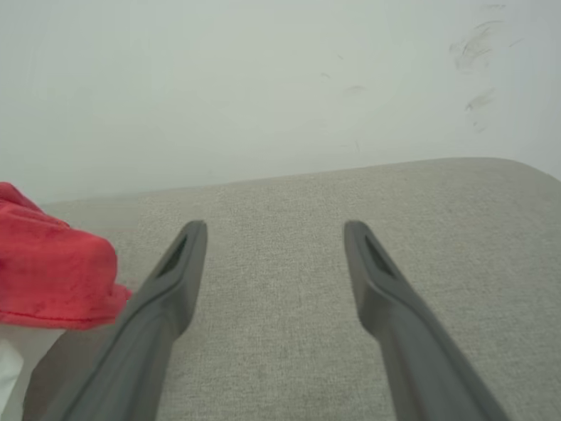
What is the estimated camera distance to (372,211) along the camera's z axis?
36.5cm

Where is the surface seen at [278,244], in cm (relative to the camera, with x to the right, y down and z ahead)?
(-0.2, 3.2, 32.9)

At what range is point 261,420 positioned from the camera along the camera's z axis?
0.653ft

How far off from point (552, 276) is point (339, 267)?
0.543 feet

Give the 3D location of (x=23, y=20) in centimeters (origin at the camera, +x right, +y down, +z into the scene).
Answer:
(-39.0, -28.8, 50.1)

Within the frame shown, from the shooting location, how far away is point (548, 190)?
15.26 inches

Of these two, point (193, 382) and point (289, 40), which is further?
point (289, 40)

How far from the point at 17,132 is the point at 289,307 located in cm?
60.5

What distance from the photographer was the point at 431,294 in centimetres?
26.5

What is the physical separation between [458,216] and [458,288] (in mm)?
103

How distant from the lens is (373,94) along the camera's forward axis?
57.4 cm

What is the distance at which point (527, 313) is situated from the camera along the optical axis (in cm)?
24.4

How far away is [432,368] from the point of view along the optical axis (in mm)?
65

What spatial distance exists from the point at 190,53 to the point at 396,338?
1.836 ft

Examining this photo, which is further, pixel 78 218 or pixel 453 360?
pixel 78 218

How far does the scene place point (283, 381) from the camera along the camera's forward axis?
217 millimetres

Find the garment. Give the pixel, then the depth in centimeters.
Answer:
[12, 264], 15.4 centimeters

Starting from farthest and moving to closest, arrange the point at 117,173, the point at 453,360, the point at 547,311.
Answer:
the point at 117,173
the point at 547,311
the point at 453,360
